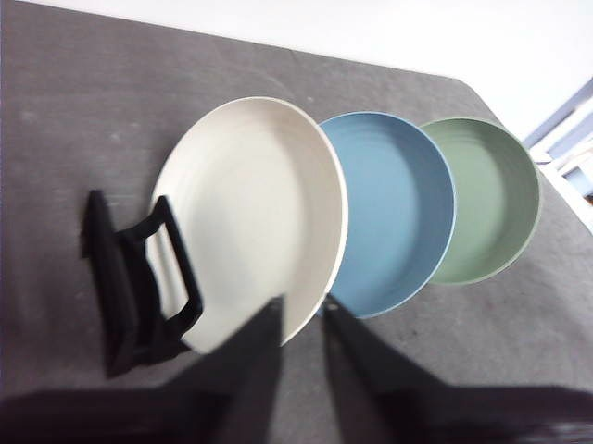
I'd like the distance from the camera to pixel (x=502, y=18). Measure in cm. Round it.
I'd say 94cm.

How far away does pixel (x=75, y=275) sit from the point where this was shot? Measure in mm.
The camera is 357mm from pixel (x=75, y=275).

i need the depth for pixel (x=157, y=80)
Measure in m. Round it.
Estimated at 0.56m.

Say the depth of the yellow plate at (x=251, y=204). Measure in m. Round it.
Its depth is about 0.35m.

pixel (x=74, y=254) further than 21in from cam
no

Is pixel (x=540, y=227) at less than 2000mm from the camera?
yes

